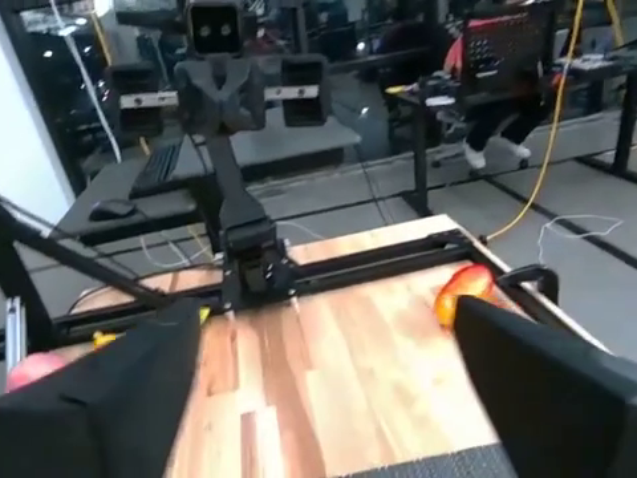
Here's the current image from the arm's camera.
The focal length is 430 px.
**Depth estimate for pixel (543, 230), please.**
I'd say 2.52m.

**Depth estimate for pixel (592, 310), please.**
I'd say 1.87m.

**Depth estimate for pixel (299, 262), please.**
I'd say 0.81m.

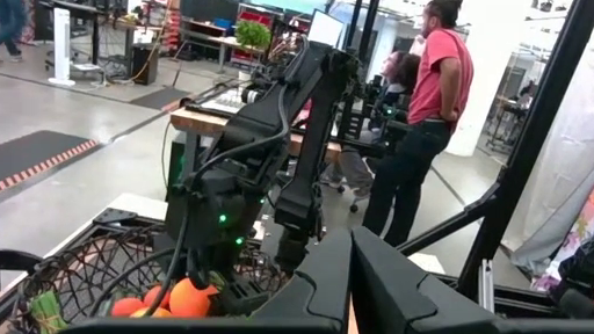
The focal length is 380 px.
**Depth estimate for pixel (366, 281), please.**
I'd say 0.08m.

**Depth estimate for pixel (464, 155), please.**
I'd say 5.14m.

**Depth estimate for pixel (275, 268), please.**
I'd say 0.68m.

